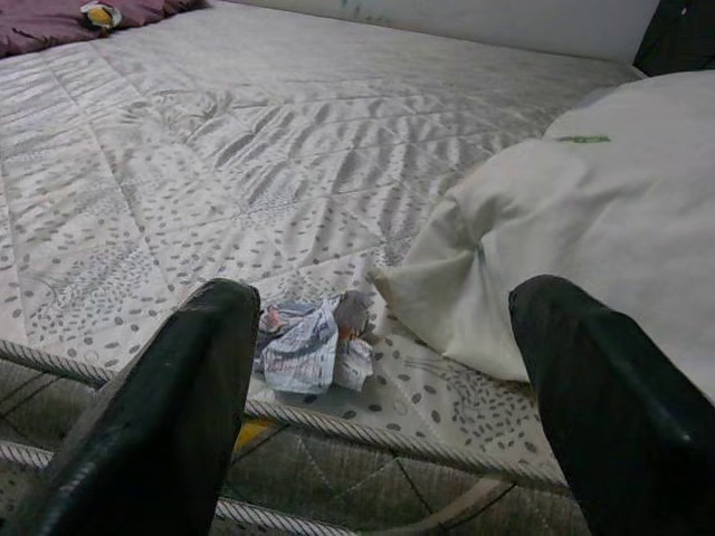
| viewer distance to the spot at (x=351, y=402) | 0.291 meters |
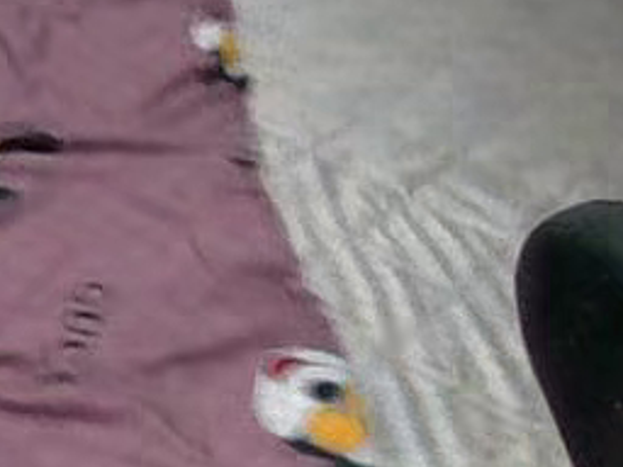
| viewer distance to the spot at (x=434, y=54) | 1.049 meters |
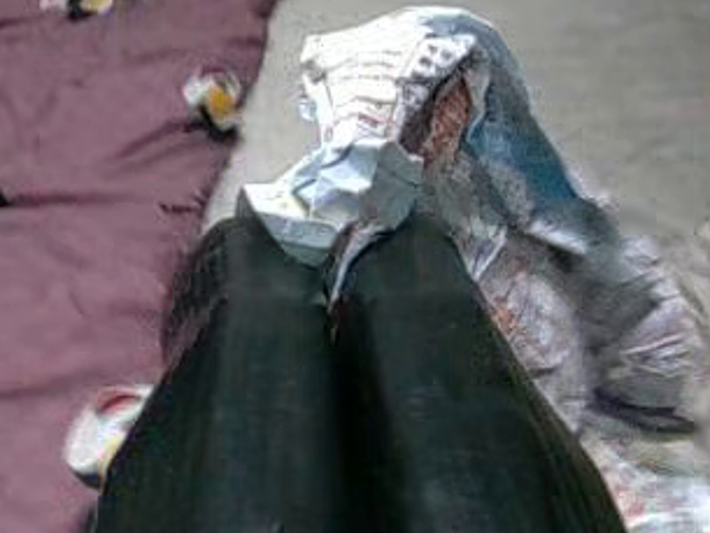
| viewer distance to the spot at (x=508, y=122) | 0.122 meters |
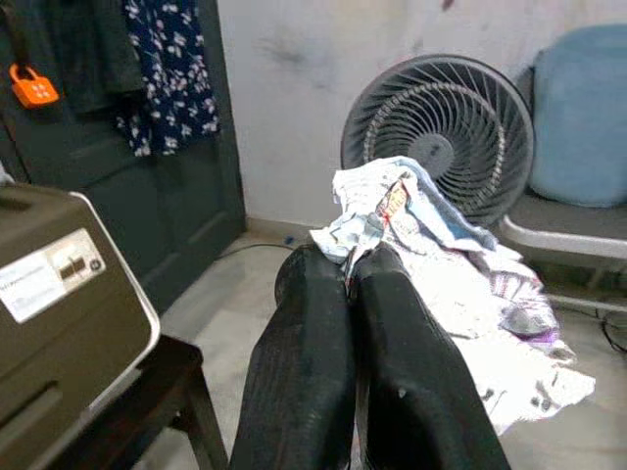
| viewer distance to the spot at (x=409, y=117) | 0.547 meters |
